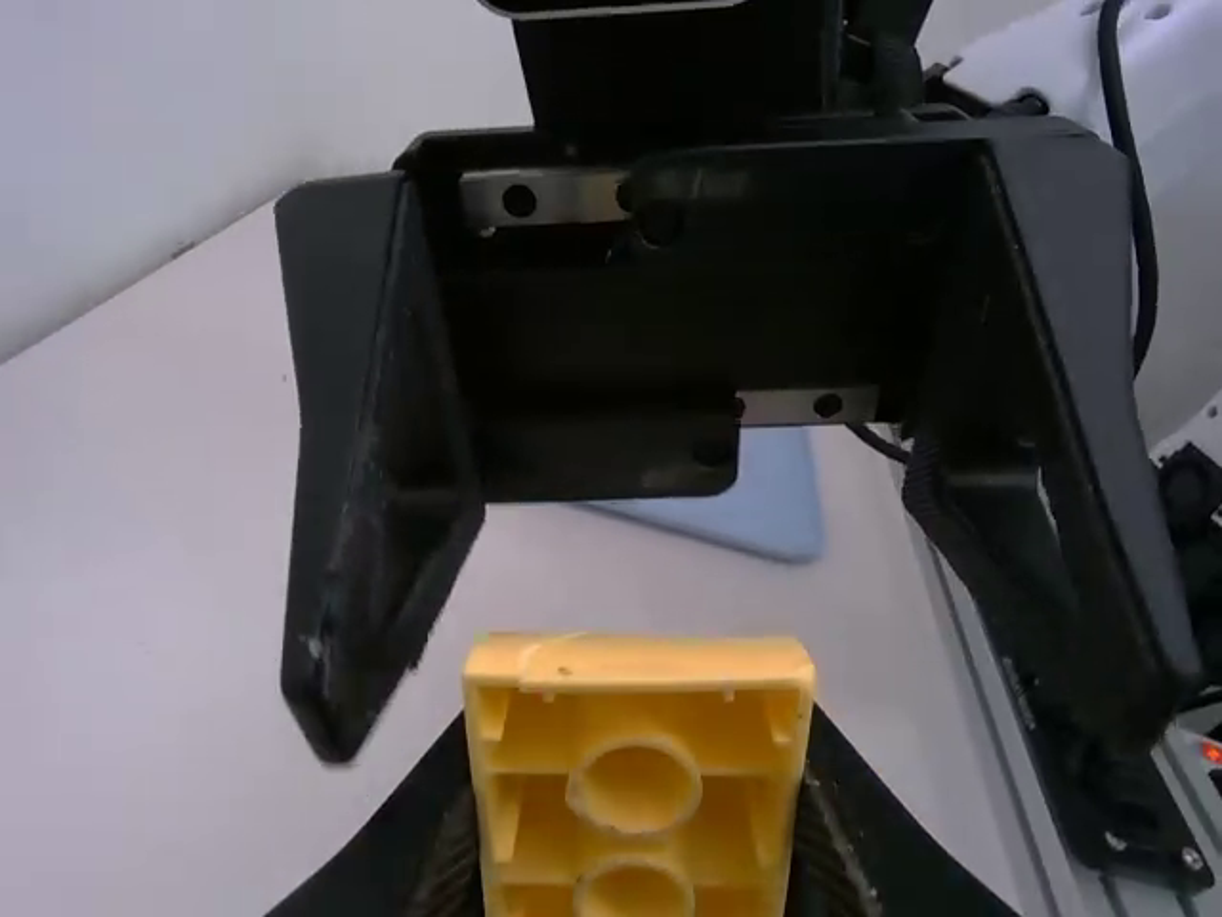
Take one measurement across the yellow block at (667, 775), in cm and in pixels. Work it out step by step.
Physical span: about 3.2 cm
Edges: (472, 775), (802, 775)
Span in pixels = 802 - 472 = 330 px
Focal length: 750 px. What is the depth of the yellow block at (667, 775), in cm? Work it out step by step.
Distance from the camera = focal length * physical span / span in pixels = 750 * 3.2 / 330 = 7.3 cm
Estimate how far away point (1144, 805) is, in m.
0.407
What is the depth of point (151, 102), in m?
0.588
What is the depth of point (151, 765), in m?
0.323
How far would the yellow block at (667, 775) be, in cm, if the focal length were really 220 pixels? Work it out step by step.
Distance from the camera = focal length * physical span / span in pixels = 220 * 3.2 / 330 = 2.1 cm
